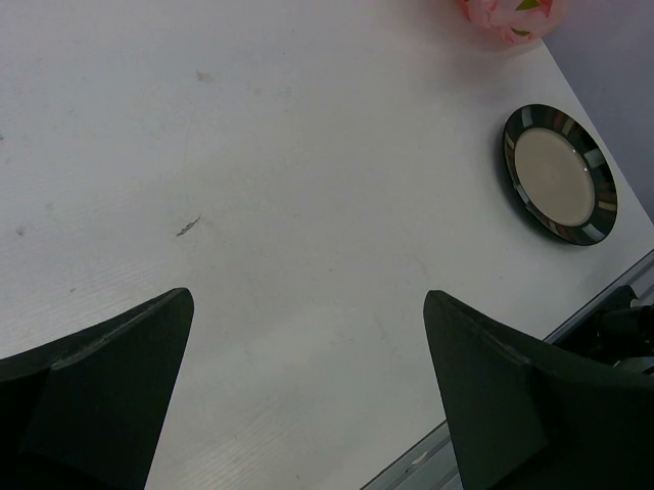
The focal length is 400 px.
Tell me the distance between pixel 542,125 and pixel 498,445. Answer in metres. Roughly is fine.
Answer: 0.63 m.
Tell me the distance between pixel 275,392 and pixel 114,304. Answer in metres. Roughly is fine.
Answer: 0.16 m.
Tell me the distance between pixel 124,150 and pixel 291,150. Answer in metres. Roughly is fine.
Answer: 0.17 m.
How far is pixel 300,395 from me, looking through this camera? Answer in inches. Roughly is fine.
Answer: 14 in.
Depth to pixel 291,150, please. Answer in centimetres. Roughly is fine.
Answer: 44 cm.
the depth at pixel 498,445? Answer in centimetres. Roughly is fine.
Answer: 9 cm.
